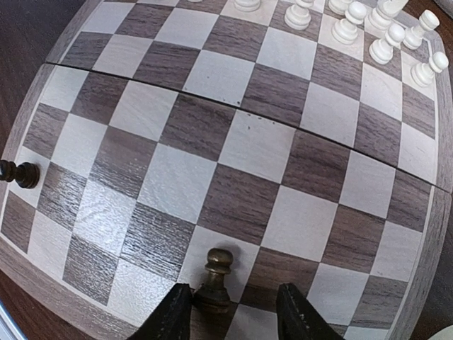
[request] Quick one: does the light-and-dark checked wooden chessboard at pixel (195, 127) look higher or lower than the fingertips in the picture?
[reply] higher
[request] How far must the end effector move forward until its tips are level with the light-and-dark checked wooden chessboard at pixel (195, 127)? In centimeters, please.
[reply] 4.9 centimeters
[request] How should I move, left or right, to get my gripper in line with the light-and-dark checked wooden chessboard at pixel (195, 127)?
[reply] left
